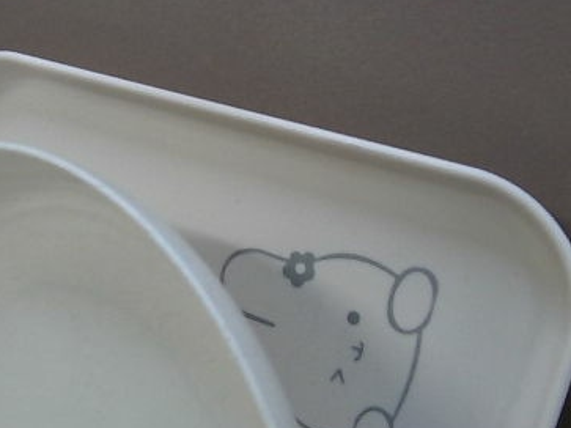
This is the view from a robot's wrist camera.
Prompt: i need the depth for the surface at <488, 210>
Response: about 18.6 cm

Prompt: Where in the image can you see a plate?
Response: <38, 365>

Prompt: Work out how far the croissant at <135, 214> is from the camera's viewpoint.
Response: There isn't a croissant in this view.

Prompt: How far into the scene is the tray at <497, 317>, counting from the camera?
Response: about 18.6 cm

